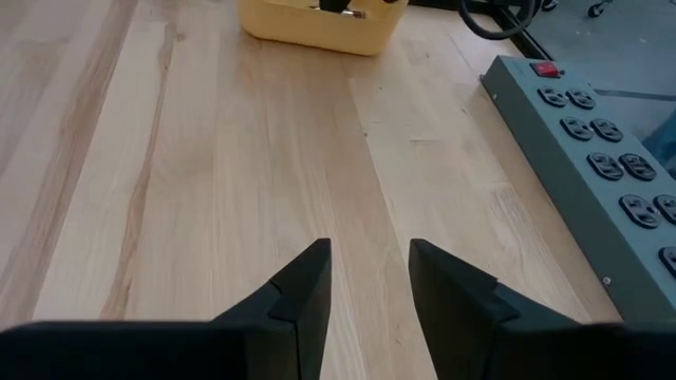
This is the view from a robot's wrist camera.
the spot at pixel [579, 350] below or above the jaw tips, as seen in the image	below
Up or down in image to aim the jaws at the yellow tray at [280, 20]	up
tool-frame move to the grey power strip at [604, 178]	0.228 meters to the right, 0.041 meters down, 0.197 meters forward
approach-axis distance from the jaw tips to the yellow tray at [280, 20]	0.327 meters
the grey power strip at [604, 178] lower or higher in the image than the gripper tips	higher
